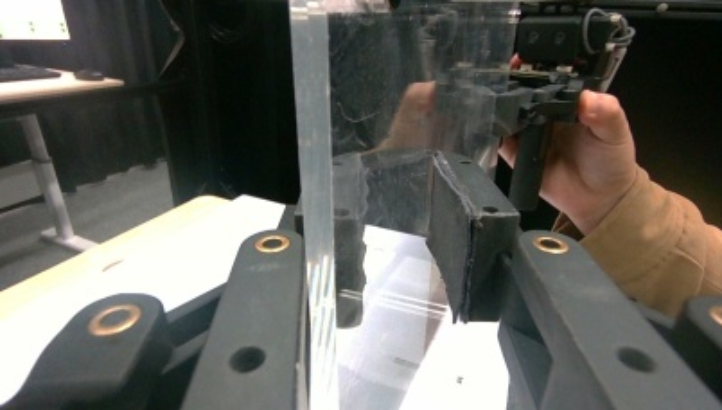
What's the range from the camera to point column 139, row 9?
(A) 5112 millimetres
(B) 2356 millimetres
B
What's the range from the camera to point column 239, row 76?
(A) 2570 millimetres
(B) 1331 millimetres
B
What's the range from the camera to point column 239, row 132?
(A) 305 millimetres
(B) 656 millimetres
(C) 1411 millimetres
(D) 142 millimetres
C
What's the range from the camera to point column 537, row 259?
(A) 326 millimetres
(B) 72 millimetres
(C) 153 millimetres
B
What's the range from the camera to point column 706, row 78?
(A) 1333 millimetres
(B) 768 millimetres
B
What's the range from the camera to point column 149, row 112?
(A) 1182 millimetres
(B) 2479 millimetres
B
